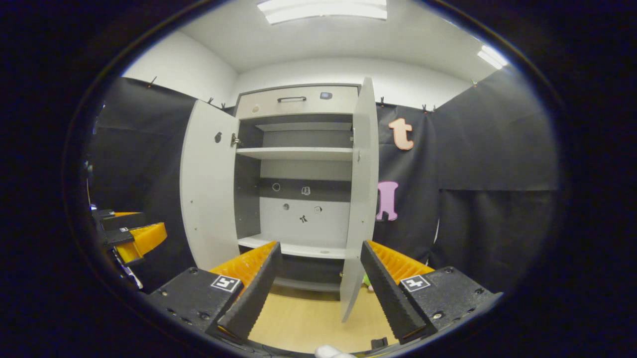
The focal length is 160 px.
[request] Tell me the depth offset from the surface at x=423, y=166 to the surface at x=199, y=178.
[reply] Around -191 mm.
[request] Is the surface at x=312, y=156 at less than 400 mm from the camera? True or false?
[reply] True.
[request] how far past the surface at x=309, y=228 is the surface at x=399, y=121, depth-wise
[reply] Around 65 mm.
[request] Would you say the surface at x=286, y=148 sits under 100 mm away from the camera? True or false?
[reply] False.
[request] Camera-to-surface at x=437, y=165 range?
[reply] Around 316 mm.
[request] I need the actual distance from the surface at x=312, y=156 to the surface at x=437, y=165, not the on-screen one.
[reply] Around 318 mm.
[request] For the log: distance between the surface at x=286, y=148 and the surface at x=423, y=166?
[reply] Around 327 mm.
